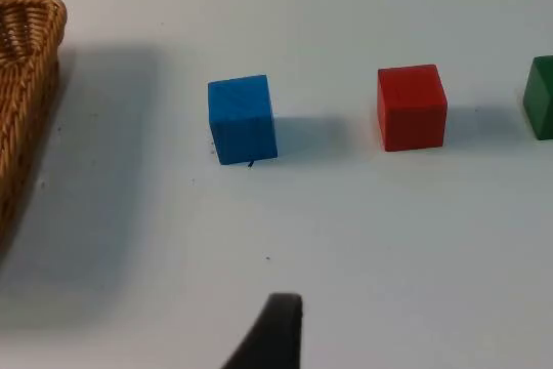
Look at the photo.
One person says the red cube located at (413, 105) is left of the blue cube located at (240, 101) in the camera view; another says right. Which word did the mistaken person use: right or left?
Left
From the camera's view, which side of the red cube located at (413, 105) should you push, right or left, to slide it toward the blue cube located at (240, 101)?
Right
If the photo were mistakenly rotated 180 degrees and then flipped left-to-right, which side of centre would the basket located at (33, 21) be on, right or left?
Left
